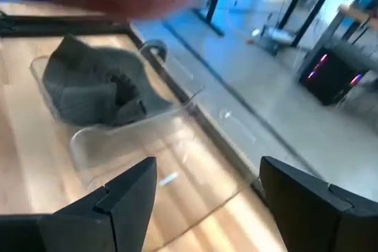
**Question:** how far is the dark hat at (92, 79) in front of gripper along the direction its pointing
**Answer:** 28.9 centimeters.

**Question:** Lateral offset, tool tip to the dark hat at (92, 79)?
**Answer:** 17.8 centimeters left.

